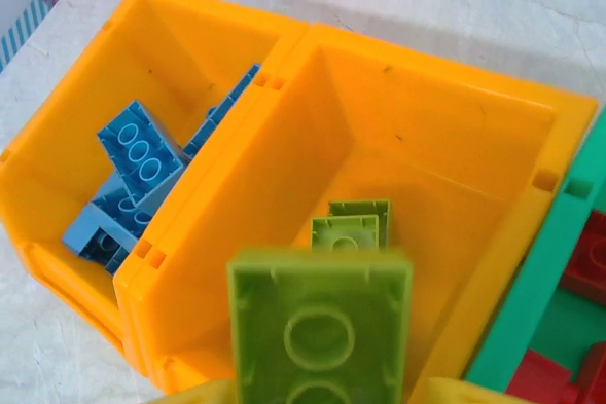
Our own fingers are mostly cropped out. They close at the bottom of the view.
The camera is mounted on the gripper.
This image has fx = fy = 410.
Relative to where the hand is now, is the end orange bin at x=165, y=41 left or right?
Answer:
left
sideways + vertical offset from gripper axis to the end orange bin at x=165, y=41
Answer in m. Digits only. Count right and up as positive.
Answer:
-0.098, 0.078
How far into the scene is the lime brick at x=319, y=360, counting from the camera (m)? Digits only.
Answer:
0.081
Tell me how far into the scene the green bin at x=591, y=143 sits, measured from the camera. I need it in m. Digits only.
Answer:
0.128
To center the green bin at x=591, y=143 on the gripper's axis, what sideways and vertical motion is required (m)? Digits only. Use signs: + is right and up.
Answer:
0.083, 0.046
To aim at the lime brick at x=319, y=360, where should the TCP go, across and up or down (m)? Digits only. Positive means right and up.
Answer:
-0.002, 0.017
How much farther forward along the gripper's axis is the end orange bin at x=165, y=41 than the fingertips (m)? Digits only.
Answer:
0.202
